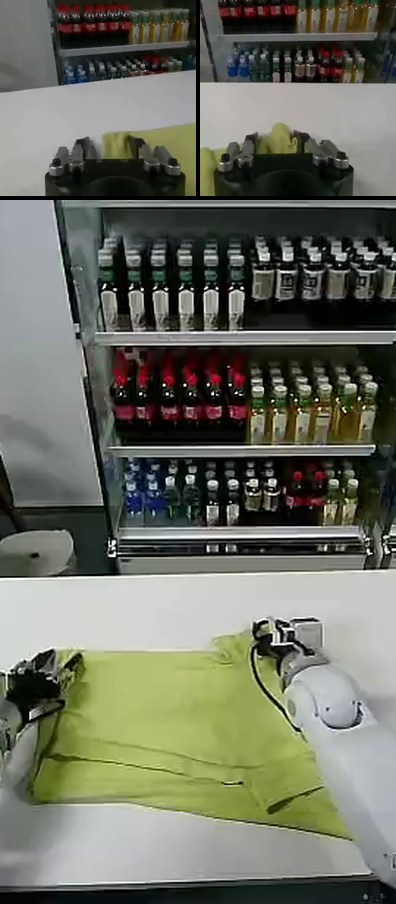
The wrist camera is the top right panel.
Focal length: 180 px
Operator: So how far away from us is the cloth at (275,139) in this picture? Tell me briefly.
Robot: 224 millimeters or so.
Operator: Could you estimate how far the spot at (354,109) is from the camera? Tell me briefly.
Robot: The depth is 289 millimeters.
Operator: What's the distance from my viewpoint to the spot at (232,11)? Tell me briefly.
Robot: Maybe 939 millimeters.
Operator: What distance separates the spot at (240,129) from the camera? Tell me briefly.
Robot: The spot at (240,129) sits about 237 millimeters away.
Operator: As seen in the photo, which lies farther from the camera: the spot at (263,30) or the spot at (353,165)? Tell me briefly.
Robot: The more distant is the spot at (263,30).
Operator: How far does the camera sit from the spot at (381,65)? Tell me briefly.
Robot: Its depth is about 1024 millimeters.
Operator: What's the z-distance of the spot at (379,14) from the camera? Tell me briefly.
Robot: About 982 millimeters from the camera.
